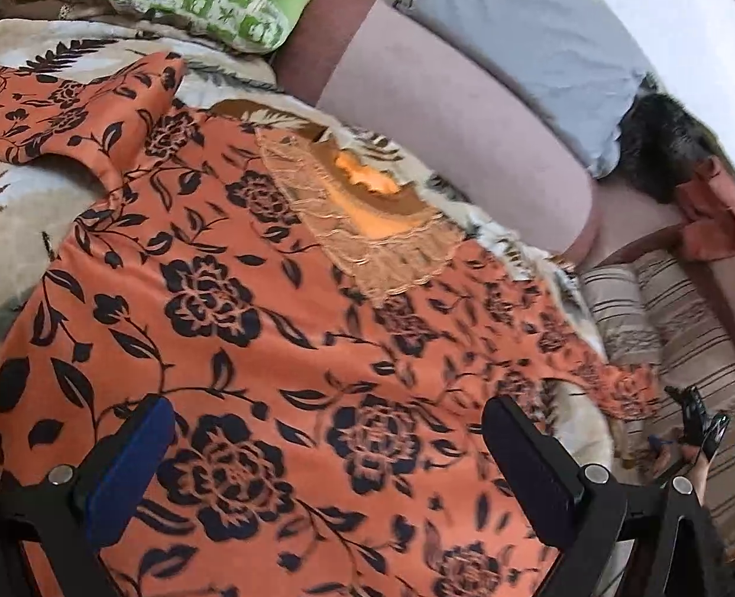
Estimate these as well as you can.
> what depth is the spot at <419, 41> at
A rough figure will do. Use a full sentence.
The range from the camera to the spot at <419, 41> is 53 centimetres.
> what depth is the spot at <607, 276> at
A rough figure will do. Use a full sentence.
The range from the camera to the spot at <607, 276> is 76 centimetres.
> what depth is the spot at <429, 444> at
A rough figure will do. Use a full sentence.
The range from the camera to the spot at <429, 444> is 26 centimetres.
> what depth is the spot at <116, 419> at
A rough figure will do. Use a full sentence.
The range from the camera to the spot at <116, 419> is 15 centimetres.
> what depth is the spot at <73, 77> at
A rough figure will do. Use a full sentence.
The range from the camera to the spot at <73, 77> is 25 centimetres.
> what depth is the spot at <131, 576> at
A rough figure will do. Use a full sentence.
The range from the camera to the spot at <131, 576> is 11 centimetres.
